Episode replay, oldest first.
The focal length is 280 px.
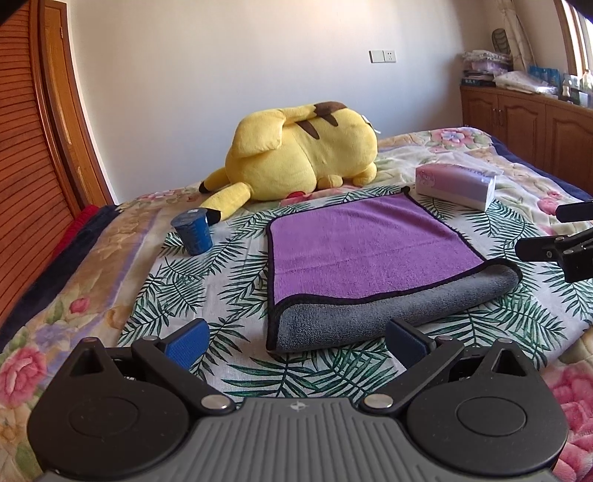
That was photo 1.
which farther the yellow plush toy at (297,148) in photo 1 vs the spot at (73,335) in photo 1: the yellow plush toy at (297,148) in photo 1
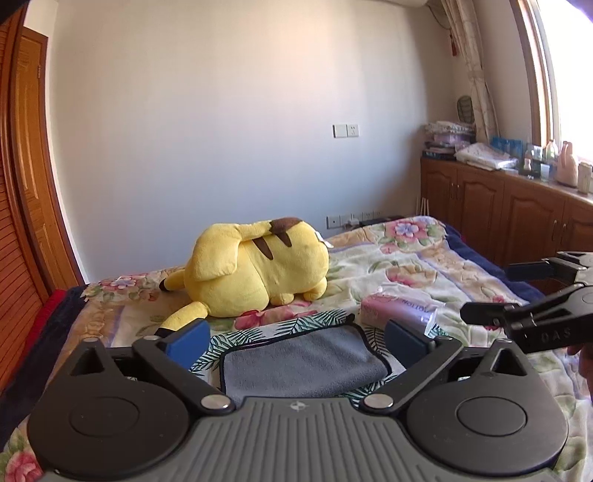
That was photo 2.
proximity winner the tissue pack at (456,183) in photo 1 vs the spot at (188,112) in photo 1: the tissue pack at (456,183) in photo 1
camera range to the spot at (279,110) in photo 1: 0.604 m
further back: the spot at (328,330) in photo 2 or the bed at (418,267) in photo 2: the bed at (418,267) in photo 2
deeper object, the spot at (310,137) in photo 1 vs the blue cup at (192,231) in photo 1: the spot at (310,137) in photo 1
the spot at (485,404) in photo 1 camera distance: 0.051 m
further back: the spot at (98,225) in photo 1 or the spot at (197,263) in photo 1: the spot at (98,225) in photo 1
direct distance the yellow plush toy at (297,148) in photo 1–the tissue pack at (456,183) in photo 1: 0.362 m
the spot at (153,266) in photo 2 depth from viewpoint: 1.639 m
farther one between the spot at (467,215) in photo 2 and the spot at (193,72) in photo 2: the spot at (467,215) in photo 2
